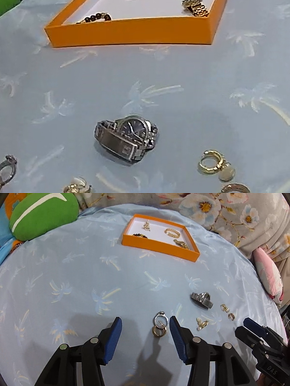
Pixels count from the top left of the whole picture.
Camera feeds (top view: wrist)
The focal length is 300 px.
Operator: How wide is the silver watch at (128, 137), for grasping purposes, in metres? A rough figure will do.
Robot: 0.04
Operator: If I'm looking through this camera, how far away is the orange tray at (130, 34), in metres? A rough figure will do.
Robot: 0.30
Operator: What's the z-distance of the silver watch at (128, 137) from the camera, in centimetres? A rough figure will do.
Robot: 19
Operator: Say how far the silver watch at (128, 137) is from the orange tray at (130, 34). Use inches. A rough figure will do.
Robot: 6
